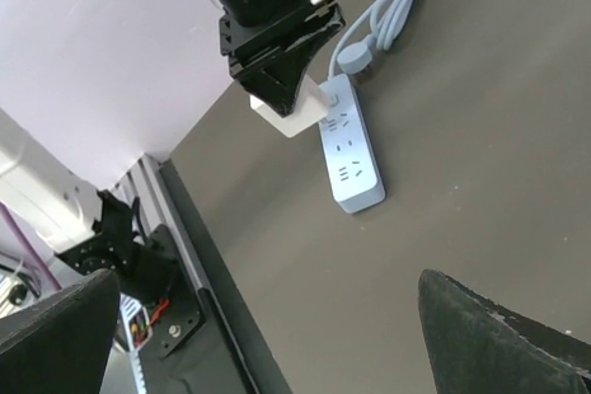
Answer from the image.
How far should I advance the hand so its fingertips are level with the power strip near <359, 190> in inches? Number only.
8.9
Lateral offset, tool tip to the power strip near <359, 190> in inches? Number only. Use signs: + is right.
3.0
